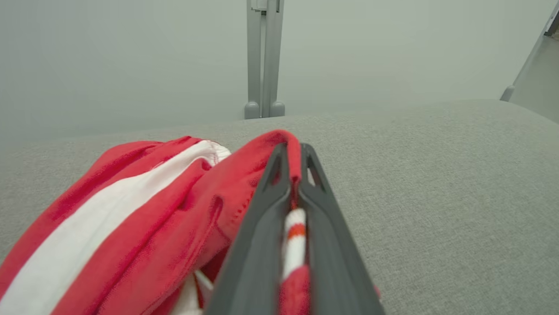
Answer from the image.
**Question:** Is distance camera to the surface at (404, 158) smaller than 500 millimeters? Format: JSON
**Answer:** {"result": true}

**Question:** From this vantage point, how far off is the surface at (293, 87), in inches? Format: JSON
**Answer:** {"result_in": 28.0}

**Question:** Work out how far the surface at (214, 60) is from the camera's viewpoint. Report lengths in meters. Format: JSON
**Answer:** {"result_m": 0.617}

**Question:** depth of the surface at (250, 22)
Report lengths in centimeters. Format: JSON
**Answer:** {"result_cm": 58.3}

